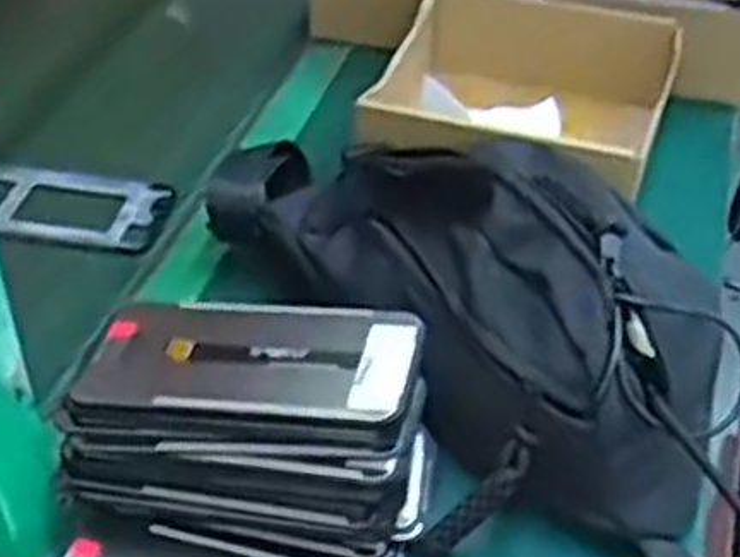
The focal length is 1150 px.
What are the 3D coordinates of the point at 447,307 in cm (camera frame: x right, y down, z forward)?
(4.0, 1.5, 58.3)

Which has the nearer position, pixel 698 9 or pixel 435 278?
pixel 435 278

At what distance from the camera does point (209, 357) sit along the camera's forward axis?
546mm

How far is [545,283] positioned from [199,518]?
0.659 feet

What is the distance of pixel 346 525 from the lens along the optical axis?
529 mm

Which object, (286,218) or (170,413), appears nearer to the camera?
(170,413)

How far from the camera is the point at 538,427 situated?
1.773 feet

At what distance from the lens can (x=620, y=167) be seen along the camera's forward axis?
0.691m

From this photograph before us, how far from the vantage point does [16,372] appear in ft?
1.635

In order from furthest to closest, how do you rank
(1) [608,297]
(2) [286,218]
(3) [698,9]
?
(3) [698,9] > (2) [286,218] > (1) [608,297]

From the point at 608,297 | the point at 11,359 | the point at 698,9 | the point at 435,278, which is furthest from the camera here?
the point at 698,9

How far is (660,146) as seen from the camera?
33.18 inches

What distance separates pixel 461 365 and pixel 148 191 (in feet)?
1.078

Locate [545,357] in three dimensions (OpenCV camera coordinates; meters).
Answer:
(0.083, 0.037, 0.541)

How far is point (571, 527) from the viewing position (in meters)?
0.547

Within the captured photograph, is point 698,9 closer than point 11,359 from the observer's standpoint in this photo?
No

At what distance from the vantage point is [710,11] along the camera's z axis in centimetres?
84.9

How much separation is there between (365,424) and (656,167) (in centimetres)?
42.0

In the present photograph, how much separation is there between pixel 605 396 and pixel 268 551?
0.576 feet

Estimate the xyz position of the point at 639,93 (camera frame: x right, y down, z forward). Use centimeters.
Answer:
(19.5, -13.3, 83.3)

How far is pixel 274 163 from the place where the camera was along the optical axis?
712mm

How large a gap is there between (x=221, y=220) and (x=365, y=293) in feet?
0.388

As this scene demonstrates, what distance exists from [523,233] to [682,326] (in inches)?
3.55
